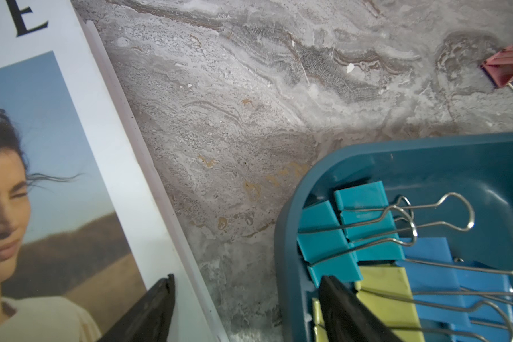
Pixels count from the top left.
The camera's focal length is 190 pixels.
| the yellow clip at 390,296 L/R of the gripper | right |
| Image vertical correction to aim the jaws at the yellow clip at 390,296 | down |
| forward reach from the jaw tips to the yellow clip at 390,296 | 1.3cm |
